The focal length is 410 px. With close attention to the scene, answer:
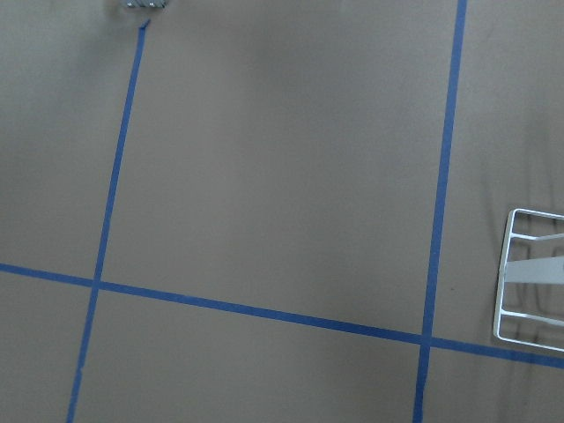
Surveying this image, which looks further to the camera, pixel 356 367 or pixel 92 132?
pixel 92 132

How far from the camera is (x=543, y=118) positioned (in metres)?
0.430

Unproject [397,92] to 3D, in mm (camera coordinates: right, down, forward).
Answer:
(131, -135, 466)

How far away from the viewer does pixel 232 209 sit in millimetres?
486

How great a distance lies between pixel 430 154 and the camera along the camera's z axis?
44.8cm

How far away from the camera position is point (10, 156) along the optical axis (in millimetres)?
562

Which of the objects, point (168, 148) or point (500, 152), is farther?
point (168, 148)

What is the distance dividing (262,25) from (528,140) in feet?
1.104

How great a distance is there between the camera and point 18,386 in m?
0.507

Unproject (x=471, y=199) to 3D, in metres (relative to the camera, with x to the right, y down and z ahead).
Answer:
(0.200, -0.011, 0.433)

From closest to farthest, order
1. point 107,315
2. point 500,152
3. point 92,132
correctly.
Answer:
point 500,152
point 107,315
point 92,132

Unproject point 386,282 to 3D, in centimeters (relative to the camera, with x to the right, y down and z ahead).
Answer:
(11.1, 7.8, 43.8)

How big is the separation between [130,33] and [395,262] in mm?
454

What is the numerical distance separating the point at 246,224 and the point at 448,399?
282mm

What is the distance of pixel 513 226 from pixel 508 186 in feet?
0.140

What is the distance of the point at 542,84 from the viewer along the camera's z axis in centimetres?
43.5

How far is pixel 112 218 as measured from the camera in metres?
0.516

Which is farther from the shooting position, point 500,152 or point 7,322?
point 7,322

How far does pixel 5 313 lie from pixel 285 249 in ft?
1.239

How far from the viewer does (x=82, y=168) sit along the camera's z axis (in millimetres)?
536

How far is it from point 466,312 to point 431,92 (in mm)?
241

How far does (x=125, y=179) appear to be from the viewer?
520 mm

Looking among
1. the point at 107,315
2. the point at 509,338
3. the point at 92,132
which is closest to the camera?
the point at 509,338
